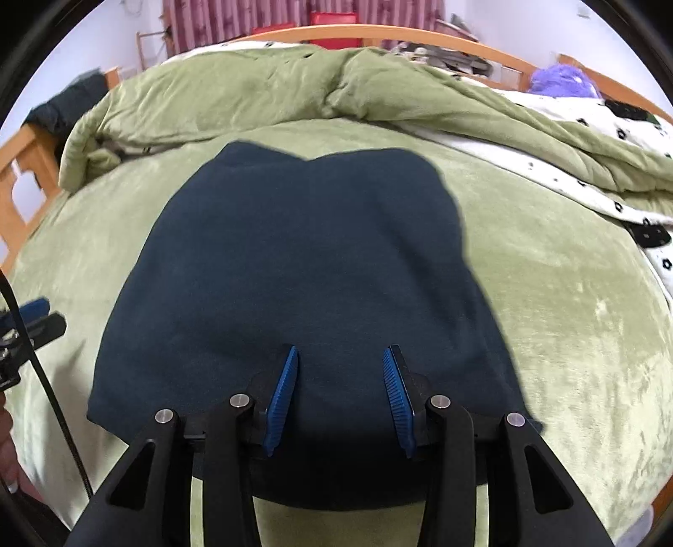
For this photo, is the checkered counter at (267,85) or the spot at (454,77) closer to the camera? I can't see the checkered counter here.
